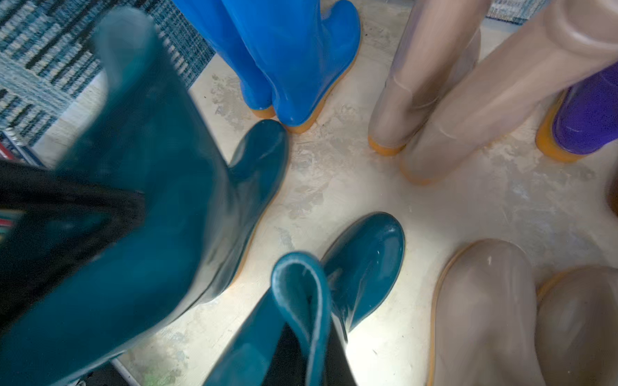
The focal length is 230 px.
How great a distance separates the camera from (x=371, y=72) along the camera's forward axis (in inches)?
16.07

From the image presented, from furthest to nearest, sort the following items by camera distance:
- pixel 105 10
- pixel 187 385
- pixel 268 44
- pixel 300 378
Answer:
pixel 105 10 > pixel 187 385 > pixel 268 44 > pixel 300 378

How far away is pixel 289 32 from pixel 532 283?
0.36m

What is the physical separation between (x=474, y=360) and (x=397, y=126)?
0.810 ft

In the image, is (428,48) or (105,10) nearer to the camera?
(428,48)

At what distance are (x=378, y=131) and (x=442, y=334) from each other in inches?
9.56

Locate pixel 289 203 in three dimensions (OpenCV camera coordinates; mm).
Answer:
(-30, 15, 363)

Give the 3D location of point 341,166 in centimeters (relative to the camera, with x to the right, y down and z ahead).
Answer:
(5.1, -4.0, 36.7)

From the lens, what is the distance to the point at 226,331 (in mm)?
324

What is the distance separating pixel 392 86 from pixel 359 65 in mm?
190

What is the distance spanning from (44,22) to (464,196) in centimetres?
60.2

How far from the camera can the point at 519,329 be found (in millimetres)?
230

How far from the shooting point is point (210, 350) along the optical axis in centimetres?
32.1

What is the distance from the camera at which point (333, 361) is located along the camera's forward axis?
2.63 inches

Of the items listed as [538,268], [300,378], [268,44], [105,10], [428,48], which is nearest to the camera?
[300,378]

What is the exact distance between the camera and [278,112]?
35.3 cm

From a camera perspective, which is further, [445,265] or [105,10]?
[105,10]

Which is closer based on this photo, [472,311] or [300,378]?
[300,378]

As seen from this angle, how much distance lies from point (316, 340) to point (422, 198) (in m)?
0.31

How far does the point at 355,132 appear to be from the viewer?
37.9cm

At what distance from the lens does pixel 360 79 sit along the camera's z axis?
1.339ft

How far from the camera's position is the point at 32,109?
331 mm

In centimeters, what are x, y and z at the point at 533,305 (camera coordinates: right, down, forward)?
(23.2, 10.8, 24.5)
